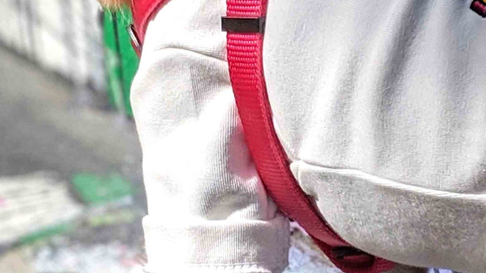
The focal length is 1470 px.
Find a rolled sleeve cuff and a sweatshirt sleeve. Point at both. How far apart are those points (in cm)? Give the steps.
Rolled sleeve cuff: at (216, 250), depth ≈ 76.7 cm
Sweatshirt sleeve: at (202, 176), depth ≈ 77.0 cm
Difference in the image plane ≈ 3.9 cm
Depth difference = 77.0 - 76.7 = 0.3 cm
Total distance = sqrt(difference in the image plane^2 + depth difference^2) = sqrt(3.9^2 + 0.3^2) = 3.9 cm
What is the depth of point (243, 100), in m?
0.765
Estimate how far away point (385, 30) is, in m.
0.714
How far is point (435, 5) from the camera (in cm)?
71.1
